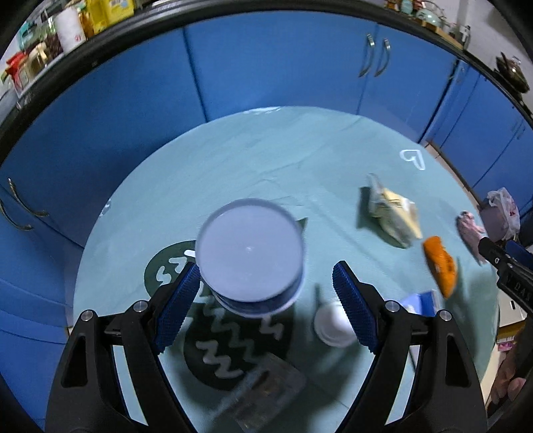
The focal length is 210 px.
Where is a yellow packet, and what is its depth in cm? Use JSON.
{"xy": [393, 213], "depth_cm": 15.0}
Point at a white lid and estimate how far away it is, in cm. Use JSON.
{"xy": [333, 325], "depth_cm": 14.0}
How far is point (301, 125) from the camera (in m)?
0.27
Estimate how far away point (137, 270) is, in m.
0.17
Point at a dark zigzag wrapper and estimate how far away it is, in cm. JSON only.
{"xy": [227, 353], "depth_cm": 13.6}
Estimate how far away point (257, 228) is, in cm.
13.7
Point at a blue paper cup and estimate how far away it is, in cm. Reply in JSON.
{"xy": [250, 256], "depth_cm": 12.7}
